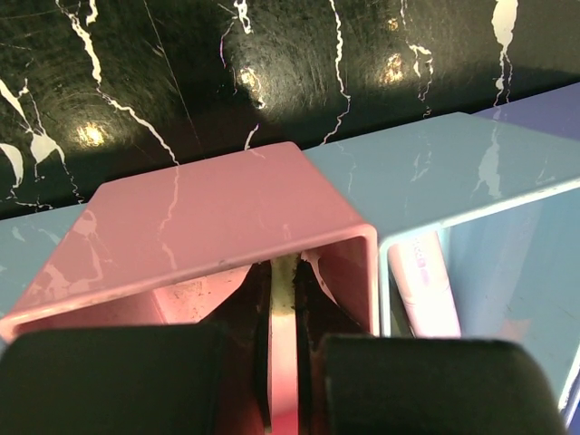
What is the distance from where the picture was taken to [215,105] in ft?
0.41

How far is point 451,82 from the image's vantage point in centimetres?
14.1

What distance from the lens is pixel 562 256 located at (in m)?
0.12

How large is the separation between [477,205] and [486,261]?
3.64 inches

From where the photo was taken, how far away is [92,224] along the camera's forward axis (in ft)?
0.31

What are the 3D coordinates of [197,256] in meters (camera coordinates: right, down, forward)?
(-0.019, 0.007, 0.072)

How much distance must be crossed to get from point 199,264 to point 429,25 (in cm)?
12.1

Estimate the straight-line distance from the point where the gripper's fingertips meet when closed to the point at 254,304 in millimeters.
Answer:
56

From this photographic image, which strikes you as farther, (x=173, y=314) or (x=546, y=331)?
(x=173, y=314)

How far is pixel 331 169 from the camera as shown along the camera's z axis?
11.4 centimetres

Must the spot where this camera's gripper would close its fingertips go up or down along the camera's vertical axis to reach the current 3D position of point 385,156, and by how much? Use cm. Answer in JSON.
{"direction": "up", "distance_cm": 4.0}

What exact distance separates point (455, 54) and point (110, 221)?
136 millimetres

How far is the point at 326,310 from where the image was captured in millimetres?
90

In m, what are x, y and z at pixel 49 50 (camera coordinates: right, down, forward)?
(-0.073, -0.051, 0.105)

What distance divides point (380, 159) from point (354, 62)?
4.1 cm

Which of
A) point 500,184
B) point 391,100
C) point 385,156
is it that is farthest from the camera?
point 391,100

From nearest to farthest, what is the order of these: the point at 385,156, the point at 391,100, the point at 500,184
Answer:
the point at 500,184
the point at 385,156
the point at 391,100

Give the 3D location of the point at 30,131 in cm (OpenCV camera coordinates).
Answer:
(-8.5, -2.9, 11.4)

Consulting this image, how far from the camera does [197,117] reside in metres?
0.12

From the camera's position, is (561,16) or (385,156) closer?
(385,156)

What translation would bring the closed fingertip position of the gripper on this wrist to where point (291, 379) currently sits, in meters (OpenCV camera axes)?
(0.002, 0.067, 0.042)

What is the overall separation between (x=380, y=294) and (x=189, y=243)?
4.5 centimetres

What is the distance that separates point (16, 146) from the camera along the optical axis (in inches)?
4.51

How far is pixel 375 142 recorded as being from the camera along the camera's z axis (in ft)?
0.42

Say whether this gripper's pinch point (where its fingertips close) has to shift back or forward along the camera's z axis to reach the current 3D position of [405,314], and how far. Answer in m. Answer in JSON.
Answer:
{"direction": "forward", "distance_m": 0.023}

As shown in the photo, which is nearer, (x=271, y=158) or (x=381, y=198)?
(x=381, y=198)

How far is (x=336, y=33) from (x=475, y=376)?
0.396 ft
